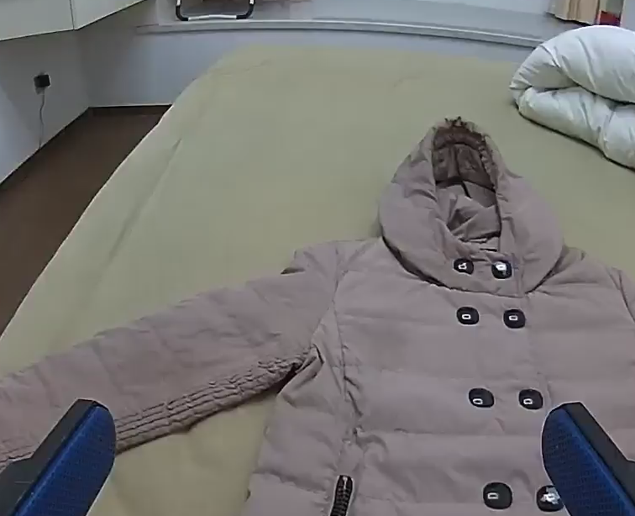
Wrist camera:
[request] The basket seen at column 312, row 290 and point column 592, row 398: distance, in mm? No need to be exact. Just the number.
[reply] Not in the image
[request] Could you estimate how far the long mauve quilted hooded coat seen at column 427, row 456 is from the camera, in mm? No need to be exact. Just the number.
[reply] 456
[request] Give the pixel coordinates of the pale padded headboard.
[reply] Not in the image
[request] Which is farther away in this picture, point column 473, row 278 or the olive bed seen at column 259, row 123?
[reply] olive bed seen at column 259, row 123
